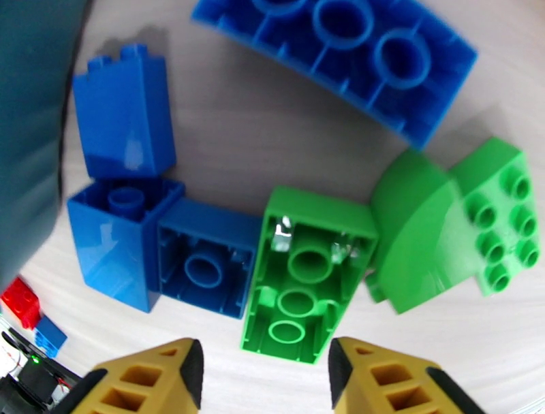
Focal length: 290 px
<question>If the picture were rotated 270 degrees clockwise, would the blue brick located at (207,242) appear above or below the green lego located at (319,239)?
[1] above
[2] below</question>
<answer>[2]</answer>
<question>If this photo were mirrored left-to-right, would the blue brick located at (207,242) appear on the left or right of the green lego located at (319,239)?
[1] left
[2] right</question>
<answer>[2]</answer>
